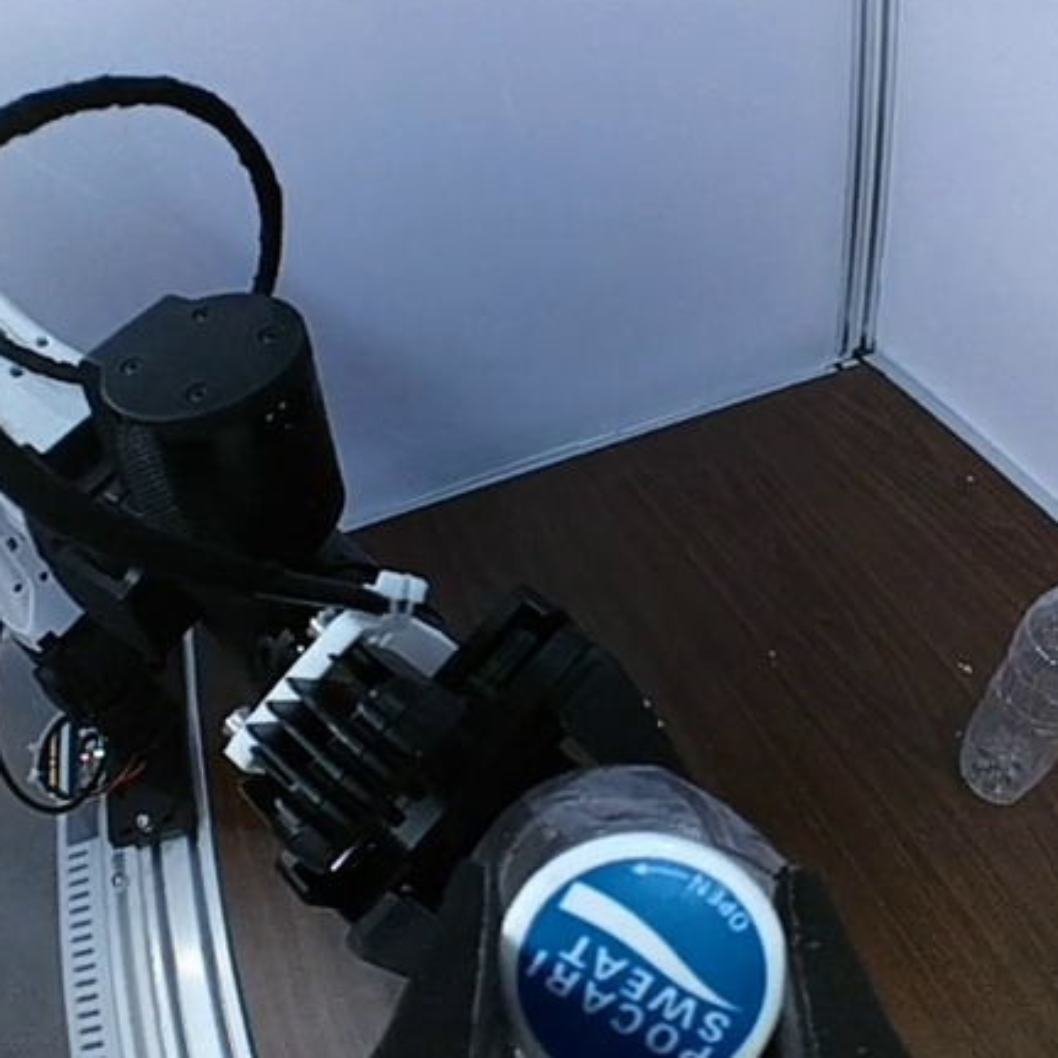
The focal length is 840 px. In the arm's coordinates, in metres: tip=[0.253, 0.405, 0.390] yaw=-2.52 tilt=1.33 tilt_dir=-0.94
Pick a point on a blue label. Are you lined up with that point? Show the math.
Blue label: pixel (644, 958)
Spot straight below the gripper: (644, 915)
Offset right in the picture: about 0.001 m
Offset up in the picture: about -0.014 m
Picture right, in the arm's axes = (cos(yaw), sin(yaw)) = (cos(-2.52), sin(-2.52)) = (-0.813, -0.582)
Picture up, in the arm's axes = (-sin(yaw), cos(yaw)) = (0.582, -0.813)
Move = offset right * picture right + offset up * picture up = 0.001 * (-0.813, -0.582) + (-0.014) * (0.582, -0.813) = (-0.009, 0.011) m
Target = tip + move = (0.253, 0.405) + (-0.009, 0.011) = (0.244, 0.416) m
Distance to move = sqrt((-0.009)^2 + 0.011^2) = 0.014 m
Lined up (within 0.02 m)? 0.014 < 0.02, so yes
